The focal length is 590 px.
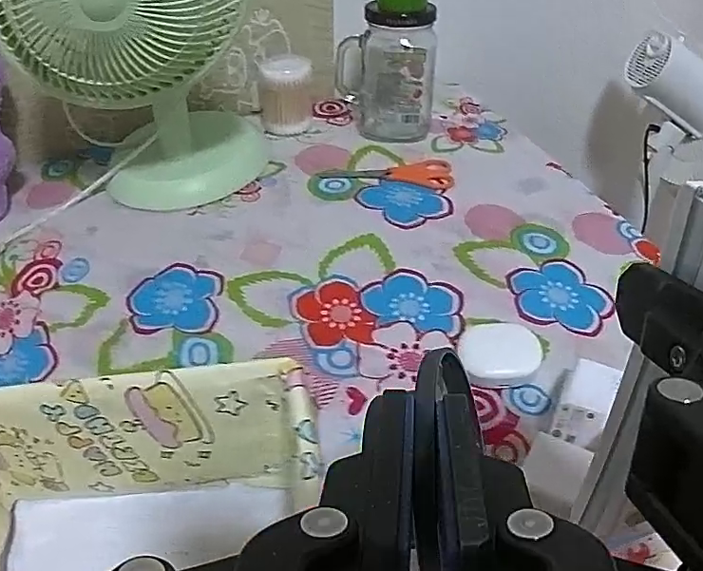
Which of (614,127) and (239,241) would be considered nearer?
(239,241)

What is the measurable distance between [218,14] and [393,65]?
8.34 inches

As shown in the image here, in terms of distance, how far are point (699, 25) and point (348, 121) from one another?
0.684 m

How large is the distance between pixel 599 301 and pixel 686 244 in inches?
12.55

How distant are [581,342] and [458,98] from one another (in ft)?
1.346

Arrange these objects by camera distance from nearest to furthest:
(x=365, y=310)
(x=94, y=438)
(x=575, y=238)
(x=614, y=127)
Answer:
(x=94, y=438)
(x=365, y=310)
(x=575, y=238)
(x=614, y=127)

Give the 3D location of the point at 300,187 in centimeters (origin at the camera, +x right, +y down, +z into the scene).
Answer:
(-4.8, -9.1, 53.9)

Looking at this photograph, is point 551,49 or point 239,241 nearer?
point 239,241

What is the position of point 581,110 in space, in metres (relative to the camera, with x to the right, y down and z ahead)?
(0.366, -0.280, 0.853)

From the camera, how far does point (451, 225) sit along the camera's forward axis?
0.489m

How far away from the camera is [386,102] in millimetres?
567

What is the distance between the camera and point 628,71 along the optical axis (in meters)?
0.719

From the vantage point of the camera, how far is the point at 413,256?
46.0 centimetres

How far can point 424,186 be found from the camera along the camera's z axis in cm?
53.6

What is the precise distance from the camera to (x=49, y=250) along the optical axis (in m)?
0.476

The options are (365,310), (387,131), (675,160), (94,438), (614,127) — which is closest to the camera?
(94,438)

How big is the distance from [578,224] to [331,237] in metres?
0.218

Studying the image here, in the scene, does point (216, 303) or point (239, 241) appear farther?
point (239, 241)

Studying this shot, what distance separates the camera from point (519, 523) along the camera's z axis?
0.076m

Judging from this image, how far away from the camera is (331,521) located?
0.080 m

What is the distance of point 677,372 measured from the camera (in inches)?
3.95

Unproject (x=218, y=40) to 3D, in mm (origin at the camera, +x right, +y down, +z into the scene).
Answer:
(-106, -185, 413)

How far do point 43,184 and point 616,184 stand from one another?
0.930 meters
